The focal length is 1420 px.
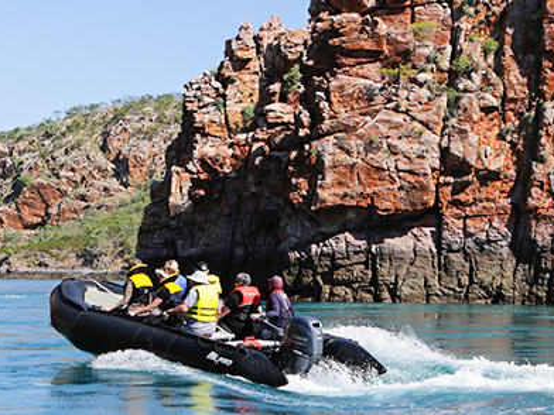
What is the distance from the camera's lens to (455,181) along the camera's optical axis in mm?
60004

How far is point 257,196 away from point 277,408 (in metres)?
52.6

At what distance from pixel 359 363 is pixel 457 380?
1.34 meters

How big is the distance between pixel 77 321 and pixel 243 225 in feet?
161

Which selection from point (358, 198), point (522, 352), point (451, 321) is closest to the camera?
point (522, 352)

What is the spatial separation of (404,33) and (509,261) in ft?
36.1

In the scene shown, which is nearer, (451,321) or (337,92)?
(451,321)

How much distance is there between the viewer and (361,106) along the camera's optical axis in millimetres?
60731

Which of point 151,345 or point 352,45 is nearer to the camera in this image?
point 151,345

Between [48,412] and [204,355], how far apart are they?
4088mm

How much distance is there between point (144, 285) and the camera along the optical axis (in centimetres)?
2270

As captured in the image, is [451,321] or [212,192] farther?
[212,192]

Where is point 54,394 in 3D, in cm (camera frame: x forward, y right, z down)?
(1819, -288, 243)

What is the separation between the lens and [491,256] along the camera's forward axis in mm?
59561

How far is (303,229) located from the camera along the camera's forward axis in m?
62.2

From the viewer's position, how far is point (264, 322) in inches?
836

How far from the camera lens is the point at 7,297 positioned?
6343 centimetres

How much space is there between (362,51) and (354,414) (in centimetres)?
4639

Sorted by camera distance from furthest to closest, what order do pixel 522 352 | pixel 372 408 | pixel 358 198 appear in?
1. pixel 358 198
2. pixel 522 352
3. pixel 372 408

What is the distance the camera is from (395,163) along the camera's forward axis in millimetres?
59245

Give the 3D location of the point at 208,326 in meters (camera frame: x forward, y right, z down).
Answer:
(21.24, -1.03, 1.79)

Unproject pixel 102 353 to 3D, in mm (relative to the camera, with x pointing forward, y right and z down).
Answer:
(22142, -2737, 2300)

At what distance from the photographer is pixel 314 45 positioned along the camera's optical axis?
6414 centimetres
